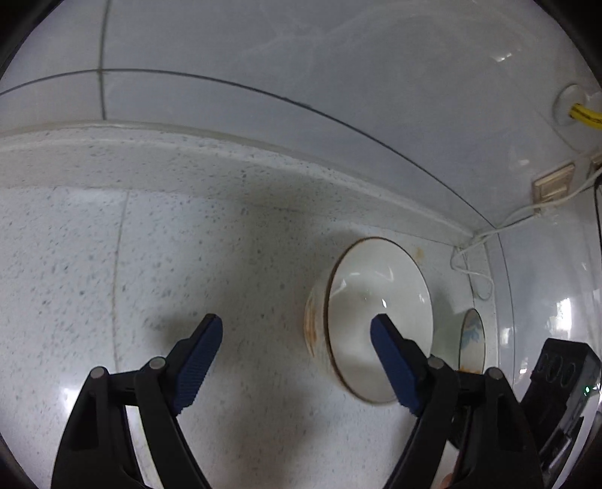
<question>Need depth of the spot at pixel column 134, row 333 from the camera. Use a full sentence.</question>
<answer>From the lens, the spot at pixel column 134, row 333 is about 113 mm away.</answer>
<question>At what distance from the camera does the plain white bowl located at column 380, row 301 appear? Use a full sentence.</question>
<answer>Along the camera's viewing axis, the plain white bowl located at column 380, row 301 is 219 mm out.</answer>
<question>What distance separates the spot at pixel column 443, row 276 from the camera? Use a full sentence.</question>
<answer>In camera coordinates, the spot at pixel column 443, row 276 has a depth of 327 mm.</answer>
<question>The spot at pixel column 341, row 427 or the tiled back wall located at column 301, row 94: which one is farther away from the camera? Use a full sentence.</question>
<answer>Of the spot at pixel column 341, row 427 and the tiled back wall located at column 301, row 94, the one sitting further away is the spot at pixel column 341, row 427.</answer>
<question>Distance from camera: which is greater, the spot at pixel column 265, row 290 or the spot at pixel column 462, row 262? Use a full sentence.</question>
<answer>In terms of distance to the camera, between the spot at pixel column 265, row 290 and the spot at pixel column 462, row 262 the larger belongs to the spot at pixel column 462, row 262.</answer>
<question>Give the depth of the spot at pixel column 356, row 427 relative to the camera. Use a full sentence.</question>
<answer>The spot at pixel column 356, row 427 is at a depth of 171 mm.</answer>
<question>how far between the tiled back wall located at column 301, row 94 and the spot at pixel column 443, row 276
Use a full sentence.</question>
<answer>The actual distance between the tiled back wall located at column 301, row 94 and the spot at pixel column 443, row 276 is close to 354 mm.</answer>
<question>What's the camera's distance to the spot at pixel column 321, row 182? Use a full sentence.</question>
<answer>Relative to the camera, the spot at pixel column 321, row 182 sits at a depth of 163 mm.</answer>
